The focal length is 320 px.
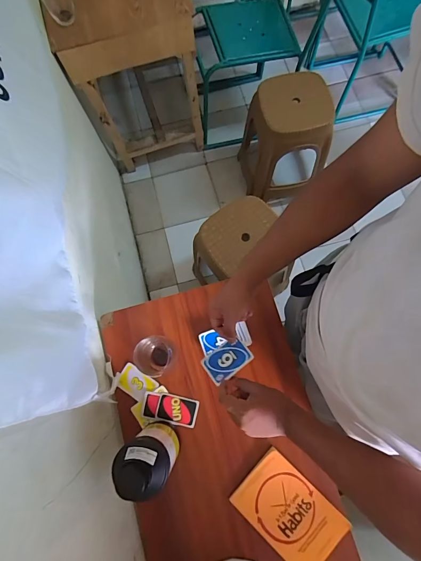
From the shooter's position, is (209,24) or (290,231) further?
(209,24)

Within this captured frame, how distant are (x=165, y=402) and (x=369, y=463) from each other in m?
0.418

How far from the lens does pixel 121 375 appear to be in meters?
0.704

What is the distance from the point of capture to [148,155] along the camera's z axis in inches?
63.50

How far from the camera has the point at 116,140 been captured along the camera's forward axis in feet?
4.634

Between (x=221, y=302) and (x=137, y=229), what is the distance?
44.09 inches

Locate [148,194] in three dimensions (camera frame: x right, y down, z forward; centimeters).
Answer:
(-31.4, -44.2, 162.3)

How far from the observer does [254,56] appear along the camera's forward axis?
1317mm

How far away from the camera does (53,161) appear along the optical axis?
671mm

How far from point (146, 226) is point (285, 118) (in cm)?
79.1

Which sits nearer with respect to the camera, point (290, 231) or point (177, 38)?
point (290, 231)

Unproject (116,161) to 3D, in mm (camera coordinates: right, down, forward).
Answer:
(-483, -615, 1642)

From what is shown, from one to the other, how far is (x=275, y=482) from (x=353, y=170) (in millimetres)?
600

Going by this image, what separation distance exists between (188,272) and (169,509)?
1043mm

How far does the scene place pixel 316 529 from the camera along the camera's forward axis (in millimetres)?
617

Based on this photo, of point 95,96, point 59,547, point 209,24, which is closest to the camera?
point 59,547

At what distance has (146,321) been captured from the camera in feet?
2.359

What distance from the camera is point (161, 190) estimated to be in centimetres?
163.0

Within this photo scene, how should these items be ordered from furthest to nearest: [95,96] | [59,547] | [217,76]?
1. [217,76]
2. [95,96]
3. [59,547]

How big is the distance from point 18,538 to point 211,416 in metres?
0.406

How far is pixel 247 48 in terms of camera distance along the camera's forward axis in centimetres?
139.0

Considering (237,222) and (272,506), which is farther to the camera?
(237,222)

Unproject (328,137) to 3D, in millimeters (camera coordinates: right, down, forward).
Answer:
(462, -561, 1246)
